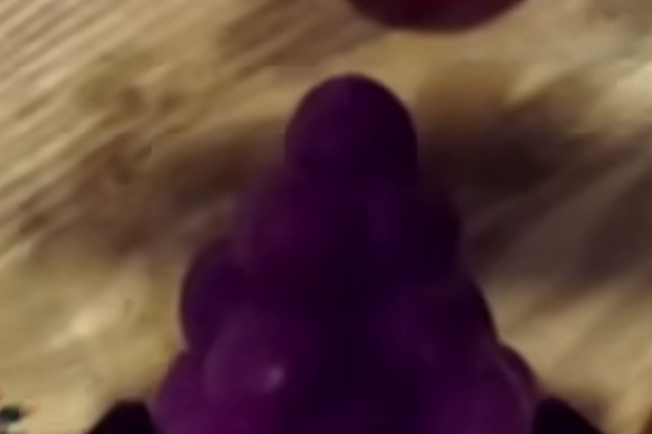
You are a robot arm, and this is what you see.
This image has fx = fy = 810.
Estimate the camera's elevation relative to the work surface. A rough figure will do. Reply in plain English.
The camera is at 17 centimetres.
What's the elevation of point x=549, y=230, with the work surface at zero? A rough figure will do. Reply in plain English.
Its height is 0 centimetres.
